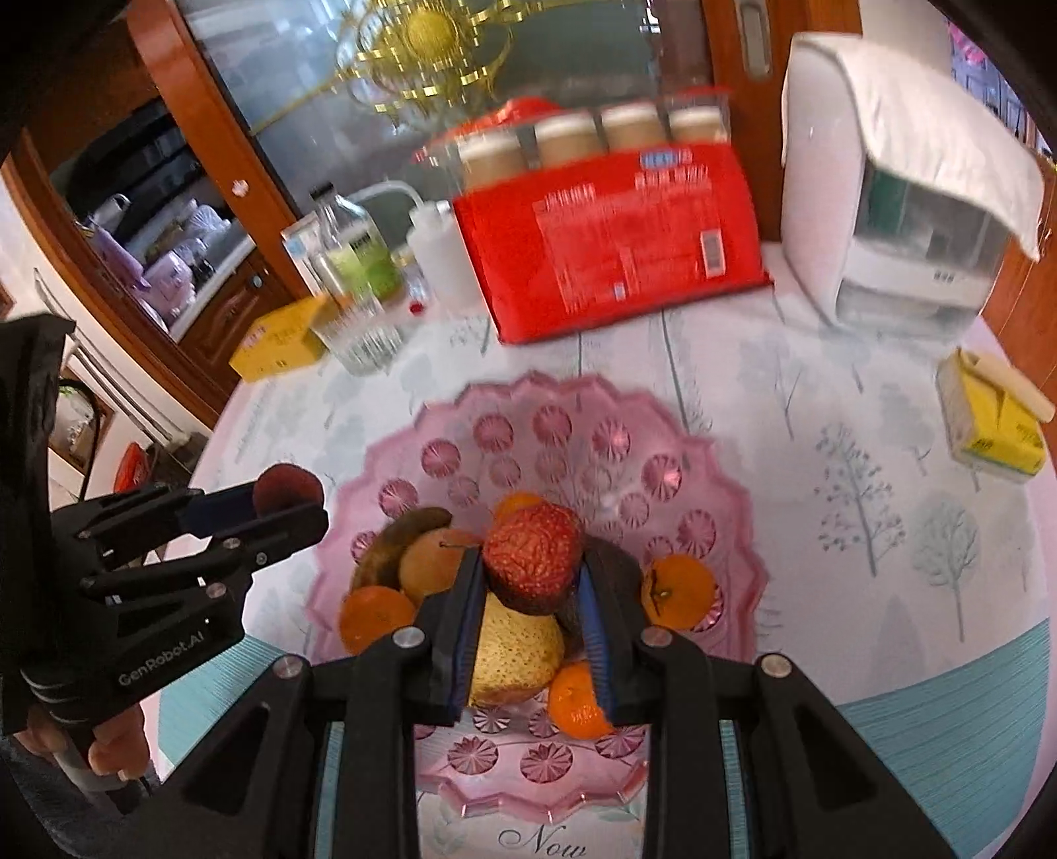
> Does the small red fruit at pixel column 534, row 550 have a width larger than 5 cm? Write 1 for yes and 0 for no.
0
